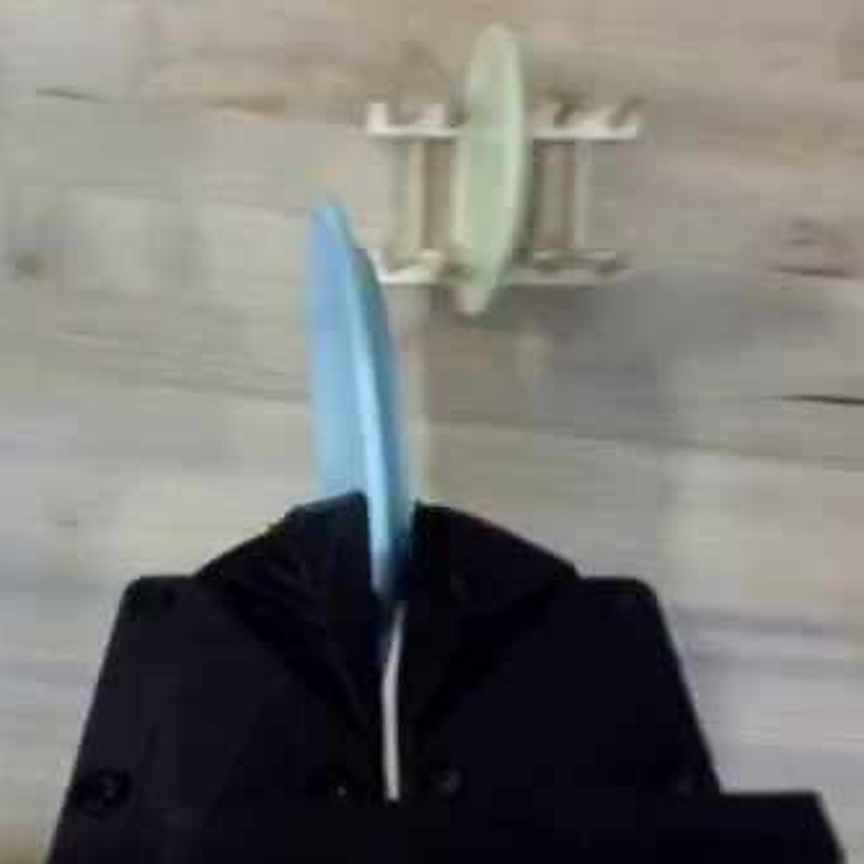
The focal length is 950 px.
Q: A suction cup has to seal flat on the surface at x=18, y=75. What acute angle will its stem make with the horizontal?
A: 90 degrees
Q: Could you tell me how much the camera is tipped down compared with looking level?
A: 85 degrees
